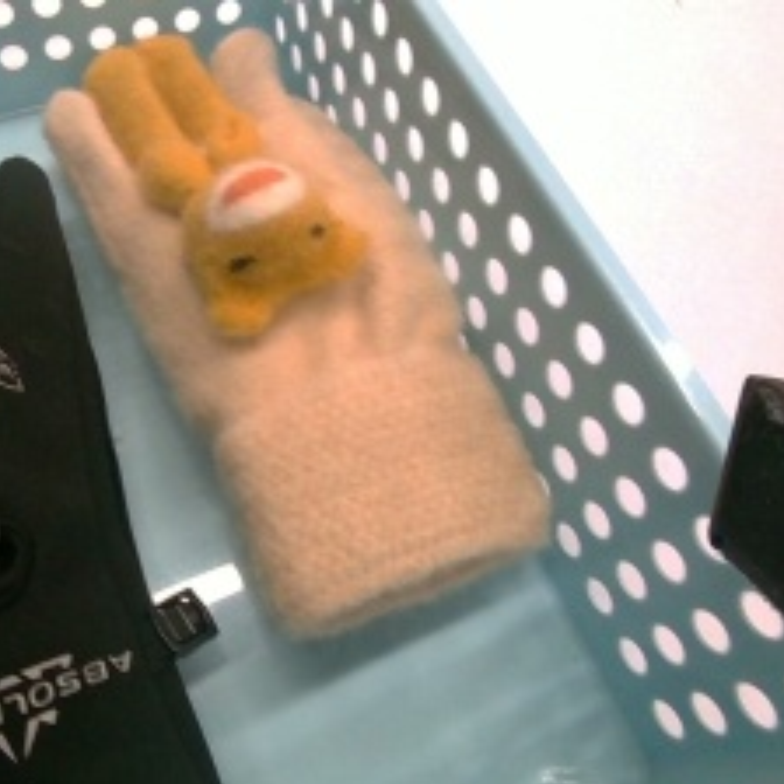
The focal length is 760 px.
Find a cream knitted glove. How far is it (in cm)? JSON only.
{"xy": [344, 407], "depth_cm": 17.3}
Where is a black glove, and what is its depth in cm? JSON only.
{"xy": [40, 736], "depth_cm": 15.3}
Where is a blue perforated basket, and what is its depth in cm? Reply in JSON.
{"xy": [600, 701], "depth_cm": 19.0}
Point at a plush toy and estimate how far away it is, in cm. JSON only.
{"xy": [271, 246], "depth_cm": 17.2}
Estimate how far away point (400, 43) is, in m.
0.193
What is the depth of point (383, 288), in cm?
18.5
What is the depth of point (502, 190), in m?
0.171
